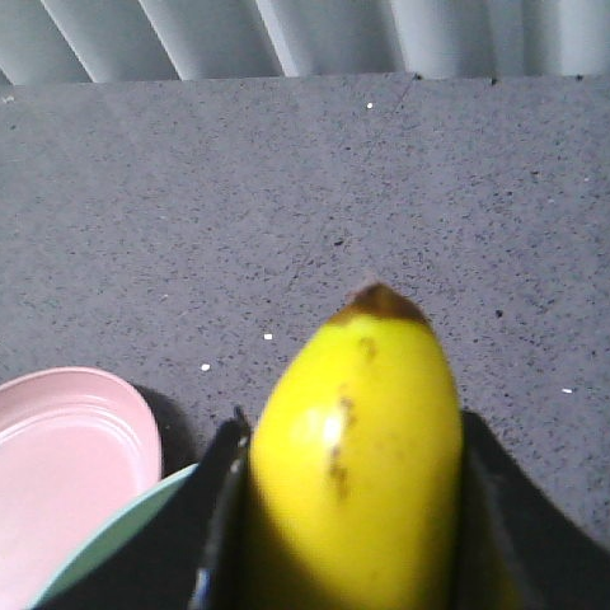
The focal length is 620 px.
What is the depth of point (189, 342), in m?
0.41
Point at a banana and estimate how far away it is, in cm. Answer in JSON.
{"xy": [352, 511], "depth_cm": 8.8}
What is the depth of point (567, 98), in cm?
45.8
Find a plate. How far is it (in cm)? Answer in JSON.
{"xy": [38, 460], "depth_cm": 38.0}
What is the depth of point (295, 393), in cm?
10.0
